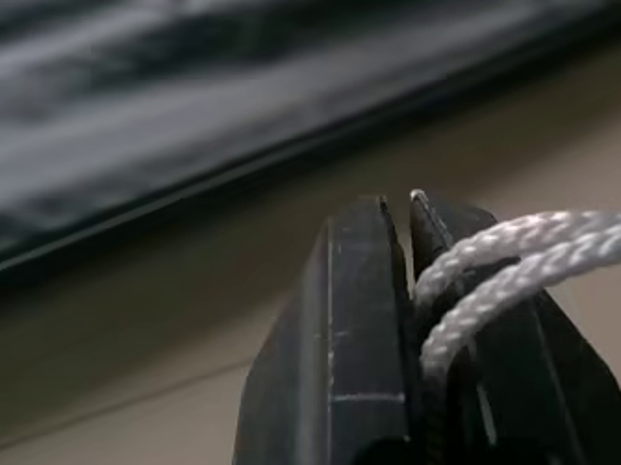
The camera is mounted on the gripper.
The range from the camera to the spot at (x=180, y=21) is 0.223 meters.
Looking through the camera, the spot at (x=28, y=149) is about 0.183 meters away.
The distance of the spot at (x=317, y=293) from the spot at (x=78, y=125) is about 0.137 meters.
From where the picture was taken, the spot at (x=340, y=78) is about 0.213 meters away.
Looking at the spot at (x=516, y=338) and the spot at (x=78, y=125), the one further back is the spot at (x=78, y=125).
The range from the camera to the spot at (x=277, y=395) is 0.066 meters.
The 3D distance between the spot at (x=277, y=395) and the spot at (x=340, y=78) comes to 0.159 meters.
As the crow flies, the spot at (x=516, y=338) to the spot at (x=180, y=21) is 0.183 meters.
